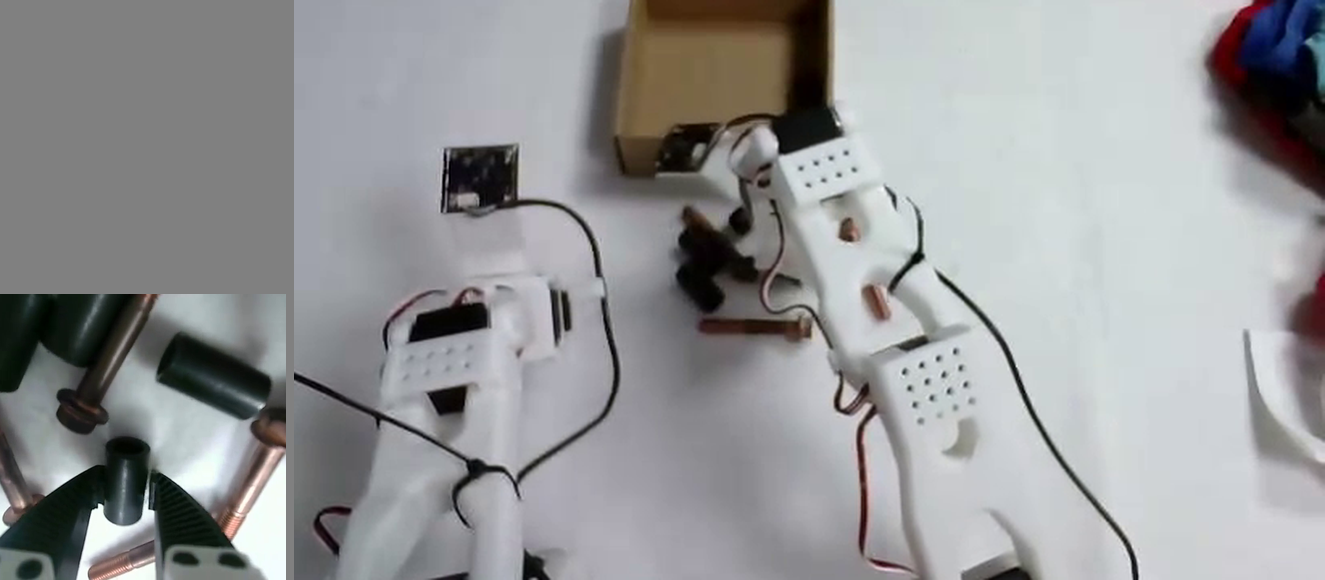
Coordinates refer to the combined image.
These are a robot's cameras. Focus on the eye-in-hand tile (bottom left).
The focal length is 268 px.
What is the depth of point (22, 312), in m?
0.092
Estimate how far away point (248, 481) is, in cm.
12.7
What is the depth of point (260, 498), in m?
0.141
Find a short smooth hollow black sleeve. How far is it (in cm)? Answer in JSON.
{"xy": [127, 473], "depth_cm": 11.5}
